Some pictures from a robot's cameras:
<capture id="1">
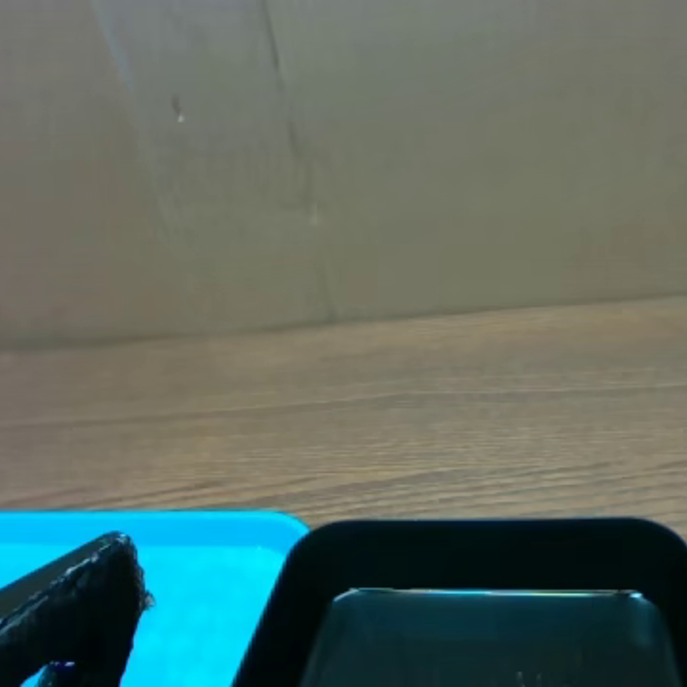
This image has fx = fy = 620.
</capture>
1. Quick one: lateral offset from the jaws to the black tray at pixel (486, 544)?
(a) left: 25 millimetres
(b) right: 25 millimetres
b
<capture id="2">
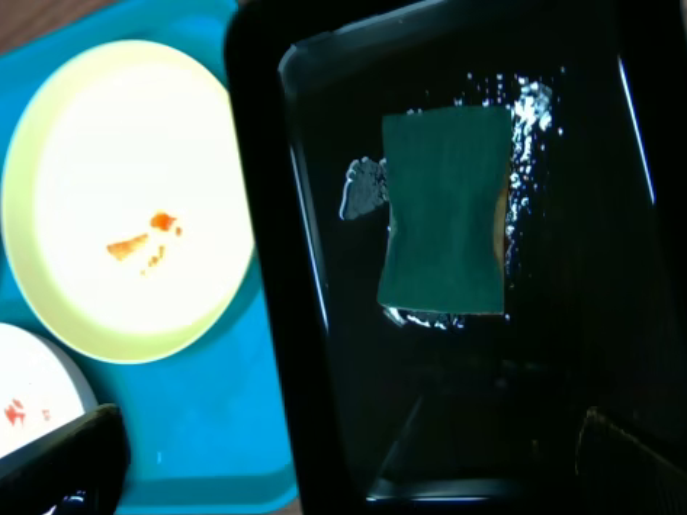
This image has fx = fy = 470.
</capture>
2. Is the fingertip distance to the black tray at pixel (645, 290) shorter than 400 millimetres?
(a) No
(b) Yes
b
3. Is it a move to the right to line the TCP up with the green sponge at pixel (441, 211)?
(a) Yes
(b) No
a
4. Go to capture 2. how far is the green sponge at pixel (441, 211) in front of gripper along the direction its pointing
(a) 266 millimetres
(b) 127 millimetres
b
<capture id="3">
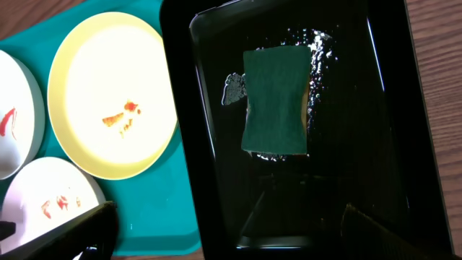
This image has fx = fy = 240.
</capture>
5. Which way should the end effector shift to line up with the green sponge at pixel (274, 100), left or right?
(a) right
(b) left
a
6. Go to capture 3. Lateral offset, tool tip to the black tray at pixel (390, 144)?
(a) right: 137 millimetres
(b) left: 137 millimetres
a
